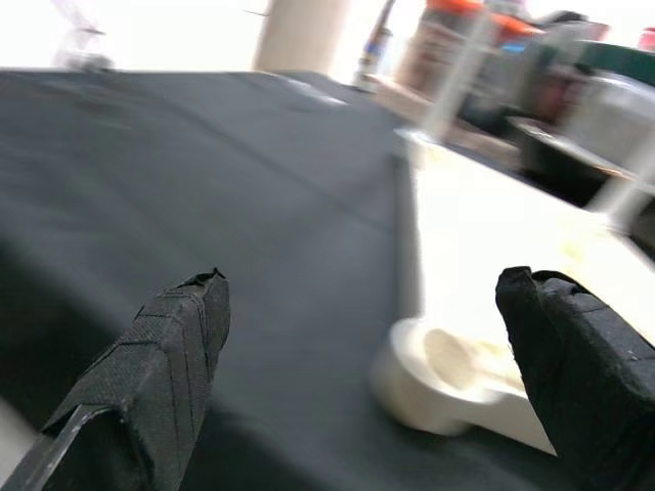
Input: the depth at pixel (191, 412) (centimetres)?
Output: 8.0 cm
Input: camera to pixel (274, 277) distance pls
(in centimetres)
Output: 29.8 cm
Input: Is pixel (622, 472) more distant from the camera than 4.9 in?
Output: Nope
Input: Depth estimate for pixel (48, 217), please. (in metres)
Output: 0.265 m
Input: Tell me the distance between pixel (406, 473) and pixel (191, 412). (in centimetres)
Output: 16.5 cm
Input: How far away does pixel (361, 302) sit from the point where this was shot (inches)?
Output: 12.3 in
